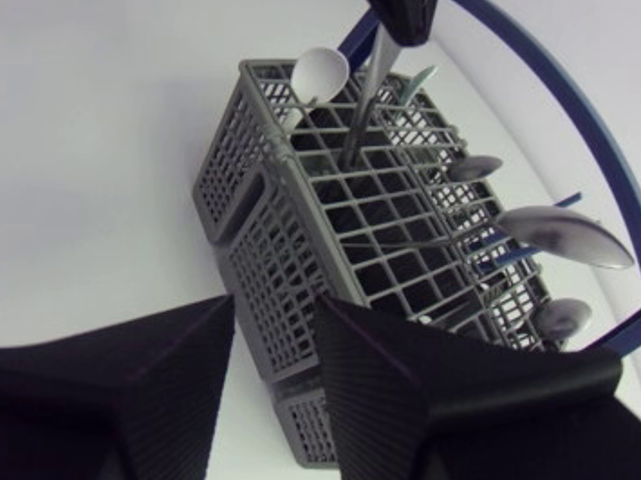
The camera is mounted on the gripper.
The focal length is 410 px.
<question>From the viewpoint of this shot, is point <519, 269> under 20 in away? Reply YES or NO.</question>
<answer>YES</answer>
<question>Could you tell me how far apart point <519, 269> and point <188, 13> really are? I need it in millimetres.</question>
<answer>around 418 mm</answer>
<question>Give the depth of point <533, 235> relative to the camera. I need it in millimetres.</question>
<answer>around 138 mm</answer>
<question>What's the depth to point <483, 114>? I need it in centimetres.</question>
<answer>around 63 cm</answer>
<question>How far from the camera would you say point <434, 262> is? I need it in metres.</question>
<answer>around 0.20 m</answer>
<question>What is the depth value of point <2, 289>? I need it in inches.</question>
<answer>around 7 in</answer>
